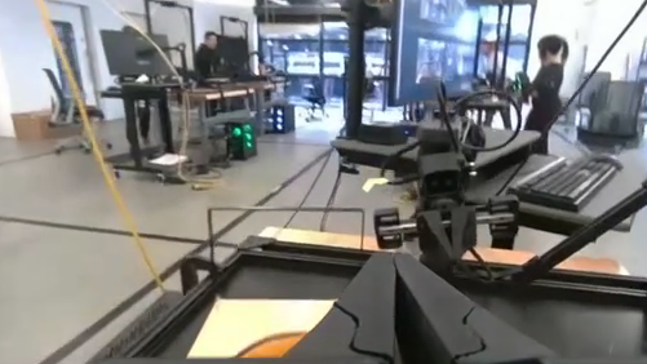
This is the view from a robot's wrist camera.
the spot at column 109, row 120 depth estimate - 4.96 m
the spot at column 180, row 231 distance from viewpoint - 2.82 m
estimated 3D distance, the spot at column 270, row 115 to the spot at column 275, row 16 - 1.12 m
